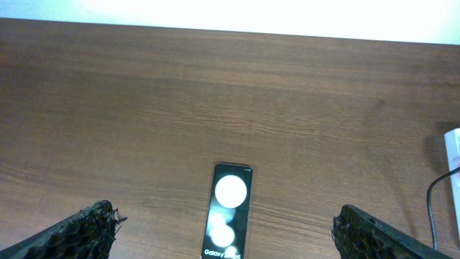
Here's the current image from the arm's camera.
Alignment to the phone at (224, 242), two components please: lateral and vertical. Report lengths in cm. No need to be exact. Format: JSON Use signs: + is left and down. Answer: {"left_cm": 1, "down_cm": 26}
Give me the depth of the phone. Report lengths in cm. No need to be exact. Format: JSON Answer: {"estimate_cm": 39}
